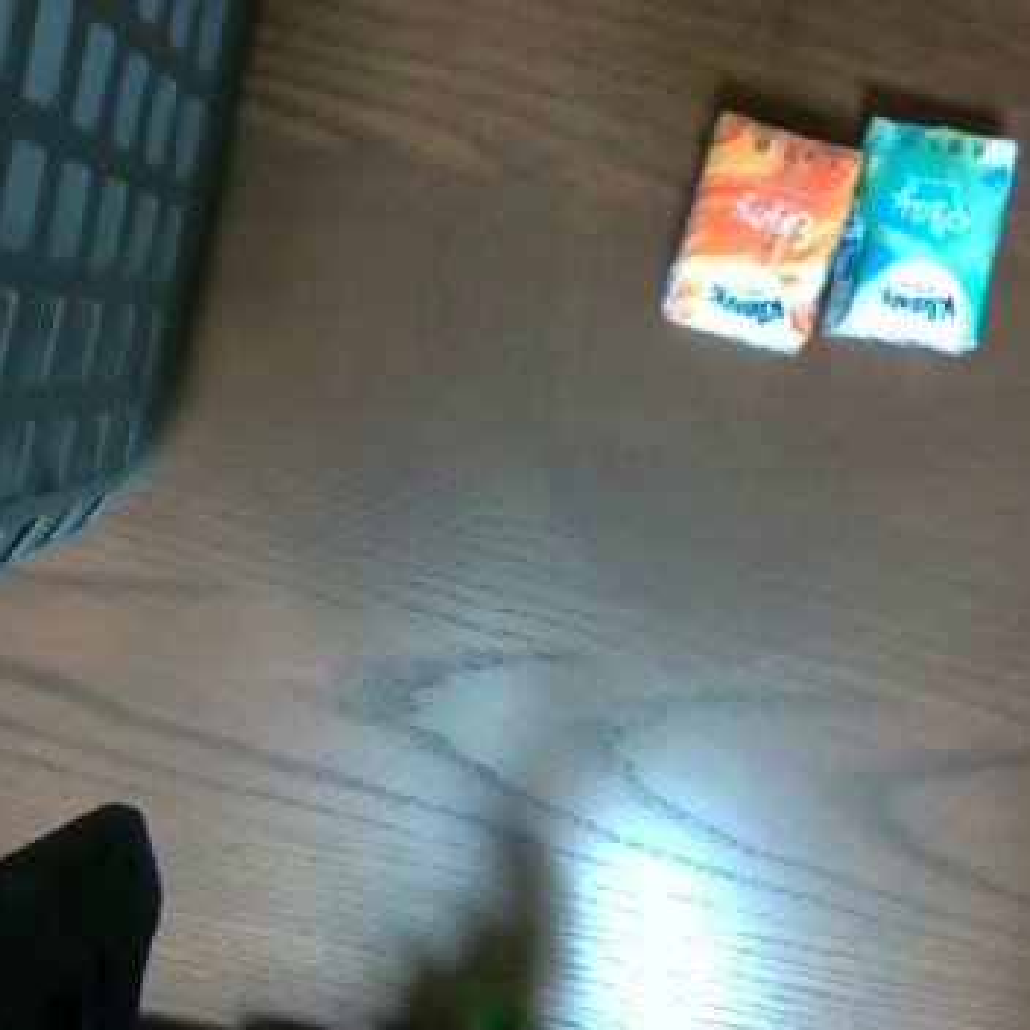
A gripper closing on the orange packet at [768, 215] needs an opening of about 0.05 metres.
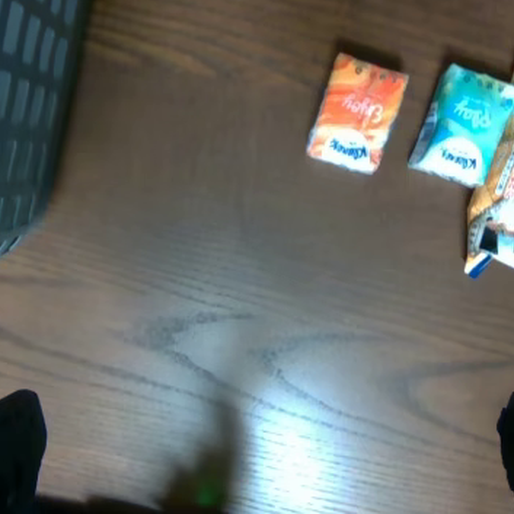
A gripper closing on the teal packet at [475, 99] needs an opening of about 0.05 metres.
